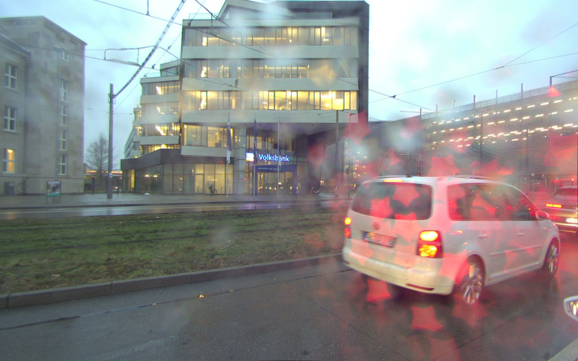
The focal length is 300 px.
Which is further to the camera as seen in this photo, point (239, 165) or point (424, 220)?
point (239, 165)

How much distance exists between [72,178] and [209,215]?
25.4m

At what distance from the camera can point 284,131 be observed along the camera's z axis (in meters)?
41.3

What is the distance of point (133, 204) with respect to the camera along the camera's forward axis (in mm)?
17077

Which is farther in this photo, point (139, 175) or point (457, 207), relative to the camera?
point (139, 175)

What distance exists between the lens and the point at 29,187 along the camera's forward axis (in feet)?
87.2

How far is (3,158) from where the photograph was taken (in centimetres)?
2509

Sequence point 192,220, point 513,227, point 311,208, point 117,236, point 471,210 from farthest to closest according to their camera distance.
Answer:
point 311,208, point 192,220, point 117,236, point 513,227, point 471,210

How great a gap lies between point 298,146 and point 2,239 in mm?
39966

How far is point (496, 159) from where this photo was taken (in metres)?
74.3

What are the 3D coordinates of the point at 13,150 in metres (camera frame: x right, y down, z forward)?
(-24.30, -2.67, 25.96)

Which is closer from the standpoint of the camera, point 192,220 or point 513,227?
point 513,227

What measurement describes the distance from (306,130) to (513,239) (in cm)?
3792

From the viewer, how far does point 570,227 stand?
27.5 feet

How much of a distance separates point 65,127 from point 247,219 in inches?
1117

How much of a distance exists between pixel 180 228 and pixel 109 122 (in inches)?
784

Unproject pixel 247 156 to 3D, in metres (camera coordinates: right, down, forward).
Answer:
(-5.71, -3.24, 38.14)

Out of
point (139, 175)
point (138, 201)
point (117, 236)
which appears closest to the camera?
point (117, 236)

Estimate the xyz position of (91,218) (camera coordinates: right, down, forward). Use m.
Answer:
(-7.45, 1.28, 11.08)

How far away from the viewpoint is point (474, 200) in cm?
393

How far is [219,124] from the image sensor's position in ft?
121

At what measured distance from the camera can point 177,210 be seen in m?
13.7

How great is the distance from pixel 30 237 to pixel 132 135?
7712 centimetres
